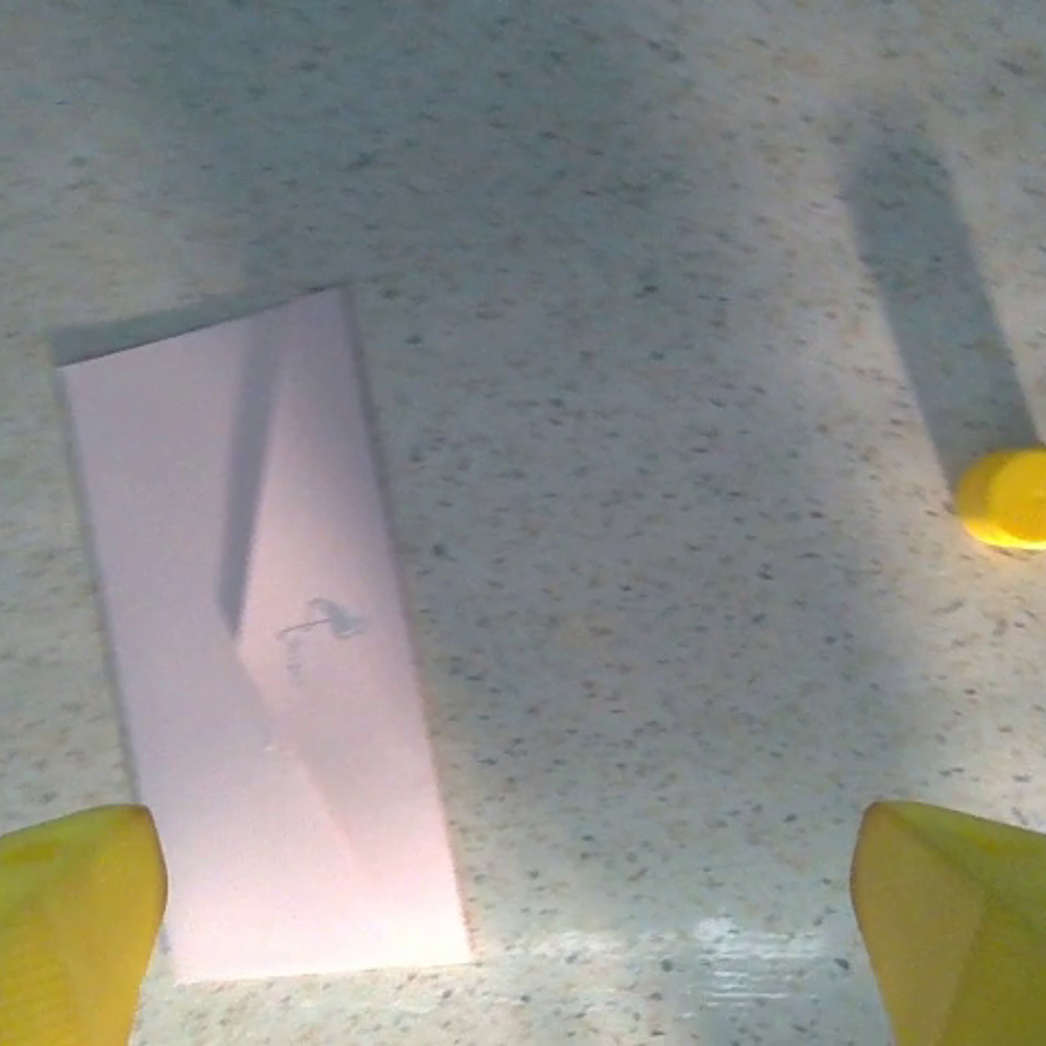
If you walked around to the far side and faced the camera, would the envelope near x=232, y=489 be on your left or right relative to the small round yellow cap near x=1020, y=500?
right
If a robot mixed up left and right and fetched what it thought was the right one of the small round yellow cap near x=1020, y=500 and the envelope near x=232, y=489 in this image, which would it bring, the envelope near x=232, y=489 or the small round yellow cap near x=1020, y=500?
the envelope
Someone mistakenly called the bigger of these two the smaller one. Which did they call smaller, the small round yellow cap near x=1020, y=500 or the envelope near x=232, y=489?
the envelope
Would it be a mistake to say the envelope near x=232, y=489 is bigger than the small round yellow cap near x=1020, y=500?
no
